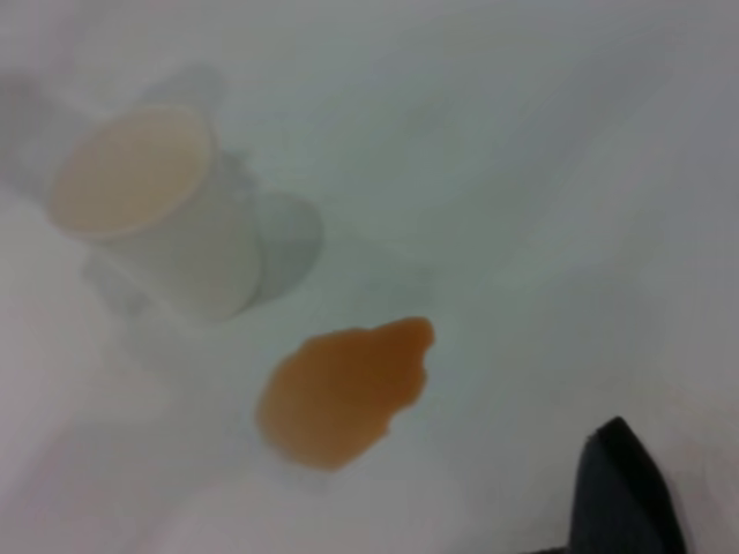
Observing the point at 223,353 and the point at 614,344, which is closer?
the point at 614,344

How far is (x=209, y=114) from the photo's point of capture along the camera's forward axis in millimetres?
425

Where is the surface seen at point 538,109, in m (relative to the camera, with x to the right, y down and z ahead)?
(0.082, -0.086, 0.356)

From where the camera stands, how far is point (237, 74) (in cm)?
44.1

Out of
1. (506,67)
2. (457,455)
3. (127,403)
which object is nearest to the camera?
(457,455)

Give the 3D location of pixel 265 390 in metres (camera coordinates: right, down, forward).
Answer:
(-0.049, 0.048, 0.303)

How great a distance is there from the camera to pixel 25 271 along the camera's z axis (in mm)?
388

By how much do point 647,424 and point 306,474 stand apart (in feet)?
0.423

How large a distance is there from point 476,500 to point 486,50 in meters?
0.251

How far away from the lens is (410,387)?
285mm

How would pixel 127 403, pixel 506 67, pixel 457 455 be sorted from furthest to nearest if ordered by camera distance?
1. pixel 506 67
2. pixel 127 403
3. pixel 457 455

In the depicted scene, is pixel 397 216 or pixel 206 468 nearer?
pixel 206 468

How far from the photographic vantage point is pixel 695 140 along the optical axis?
31.9 cm

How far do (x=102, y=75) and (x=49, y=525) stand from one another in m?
0.311

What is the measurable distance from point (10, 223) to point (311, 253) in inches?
7.83

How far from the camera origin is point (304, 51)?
1.434ft

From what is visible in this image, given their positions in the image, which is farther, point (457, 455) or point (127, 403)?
point (127, 403)

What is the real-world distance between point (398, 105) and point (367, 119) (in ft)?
0.062

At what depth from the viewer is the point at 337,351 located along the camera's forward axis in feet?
0.999

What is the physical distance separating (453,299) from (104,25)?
1.224 ft

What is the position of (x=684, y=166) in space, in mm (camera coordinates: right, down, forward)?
(136, -50, 312)

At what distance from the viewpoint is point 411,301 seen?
0.310 m

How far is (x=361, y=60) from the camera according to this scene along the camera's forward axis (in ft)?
1.366
